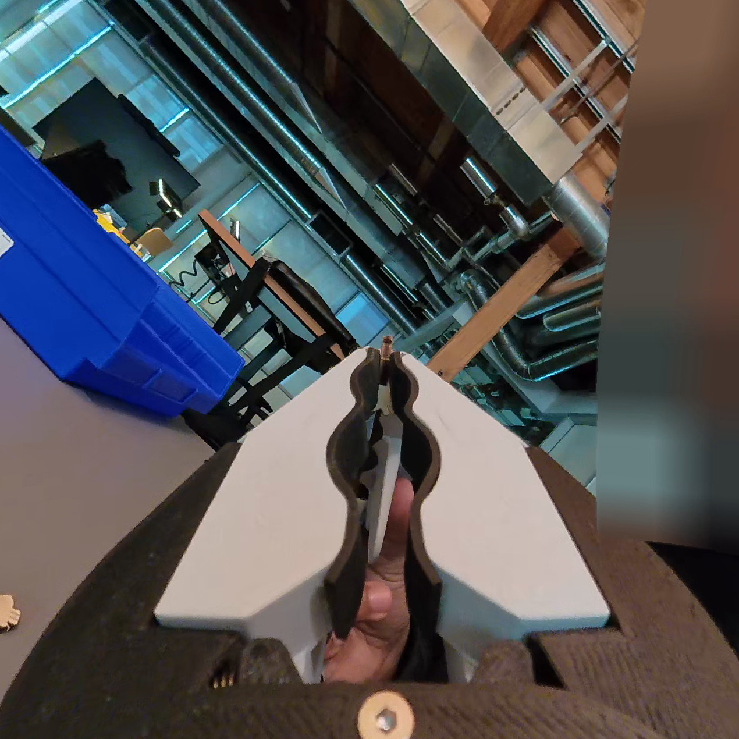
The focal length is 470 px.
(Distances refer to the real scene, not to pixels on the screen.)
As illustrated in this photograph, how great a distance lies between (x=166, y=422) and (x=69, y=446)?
0.228 meters

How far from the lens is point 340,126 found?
15.856 ft

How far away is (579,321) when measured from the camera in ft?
9.941

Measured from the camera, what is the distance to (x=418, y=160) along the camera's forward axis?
14.600 feet

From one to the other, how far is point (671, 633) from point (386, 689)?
39 mm

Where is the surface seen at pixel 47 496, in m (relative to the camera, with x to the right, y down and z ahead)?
(-0.150, 0.061, 0.223)

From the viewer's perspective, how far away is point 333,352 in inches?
67.36

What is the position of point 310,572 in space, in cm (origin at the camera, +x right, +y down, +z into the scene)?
(-0.9, 3.1, 6.9)

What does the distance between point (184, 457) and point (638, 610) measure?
451mm

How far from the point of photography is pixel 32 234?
0.387 m

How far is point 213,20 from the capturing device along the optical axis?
481.6 centimetres

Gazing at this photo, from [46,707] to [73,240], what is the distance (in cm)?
40.0

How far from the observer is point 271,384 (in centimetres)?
165.1

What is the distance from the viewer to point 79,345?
14.35 inches

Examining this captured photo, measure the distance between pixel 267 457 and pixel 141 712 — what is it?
1.81 inches

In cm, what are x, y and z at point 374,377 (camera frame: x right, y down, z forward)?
(0.2, 0.3, 12.3)

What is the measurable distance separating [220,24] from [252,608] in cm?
592.3

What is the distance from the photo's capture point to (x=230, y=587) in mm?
67
